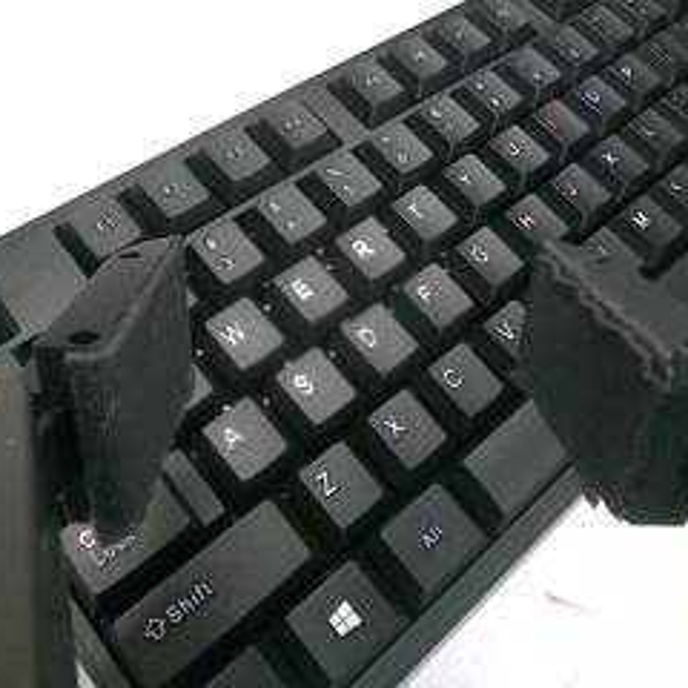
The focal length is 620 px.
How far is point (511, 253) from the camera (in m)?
0.15
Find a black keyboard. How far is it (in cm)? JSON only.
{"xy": [666, 133], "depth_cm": 18.1}
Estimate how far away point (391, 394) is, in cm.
14.0
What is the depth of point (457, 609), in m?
0.12
